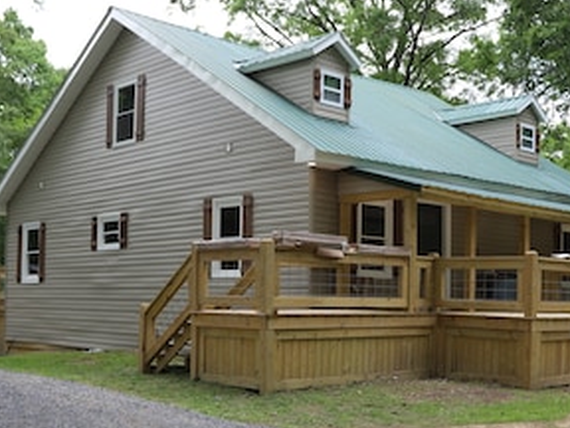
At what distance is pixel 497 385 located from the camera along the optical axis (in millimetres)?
10487

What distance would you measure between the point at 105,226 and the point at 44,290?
2.74 m

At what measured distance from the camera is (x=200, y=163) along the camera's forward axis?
15.2m

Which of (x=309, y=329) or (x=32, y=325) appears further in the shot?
(x=32, y=325)

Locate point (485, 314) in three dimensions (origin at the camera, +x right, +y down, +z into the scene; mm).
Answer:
(2960, 1463, 10993)

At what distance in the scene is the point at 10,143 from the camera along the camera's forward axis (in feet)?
94.2

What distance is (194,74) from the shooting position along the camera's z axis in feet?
50.4

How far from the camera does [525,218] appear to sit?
1493 cm

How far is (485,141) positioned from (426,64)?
14.6 metres

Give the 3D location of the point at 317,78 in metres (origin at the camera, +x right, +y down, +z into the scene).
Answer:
(0.66, -2.55, 14.96)

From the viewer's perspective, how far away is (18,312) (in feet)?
64.6

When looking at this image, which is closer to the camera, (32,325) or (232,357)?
(232,357)

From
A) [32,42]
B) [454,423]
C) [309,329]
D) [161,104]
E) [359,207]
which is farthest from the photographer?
[32,42]

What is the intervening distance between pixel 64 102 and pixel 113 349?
232 inches

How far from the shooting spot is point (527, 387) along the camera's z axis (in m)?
10.1

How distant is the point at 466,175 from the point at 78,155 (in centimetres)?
898

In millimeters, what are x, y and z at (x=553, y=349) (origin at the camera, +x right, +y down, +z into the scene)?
(3853, 1934, 10571)

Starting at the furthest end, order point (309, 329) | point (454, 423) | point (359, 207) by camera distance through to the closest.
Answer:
point (359, 207), point (309, 329), point (454, 423)

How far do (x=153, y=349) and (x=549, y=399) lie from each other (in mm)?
5981

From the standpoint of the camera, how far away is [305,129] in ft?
44.5

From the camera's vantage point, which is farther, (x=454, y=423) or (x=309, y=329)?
(x=309, y=329)

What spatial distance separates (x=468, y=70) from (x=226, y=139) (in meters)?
19.9

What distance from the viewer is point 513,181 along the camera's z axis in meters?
16.3
